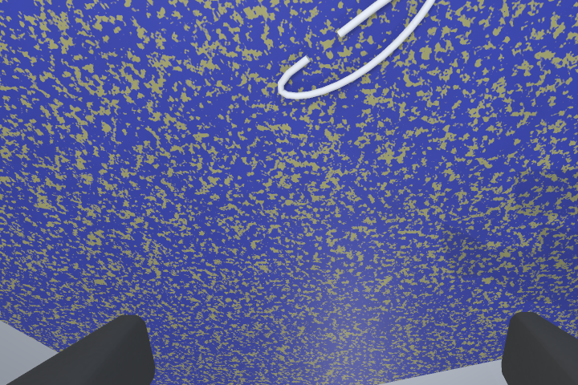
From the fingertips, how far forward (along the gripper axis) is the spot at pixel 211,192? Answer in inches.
That'd be 12.3 inches.

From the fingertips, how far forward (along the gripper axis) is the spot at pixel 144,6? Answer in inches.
That'd be 10.2 inches.

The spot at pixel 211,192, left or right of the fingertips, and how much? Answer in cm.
Something like 13.6 centimeters left.

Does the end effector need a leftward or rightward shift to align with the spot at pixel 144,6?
Confirmed: left.

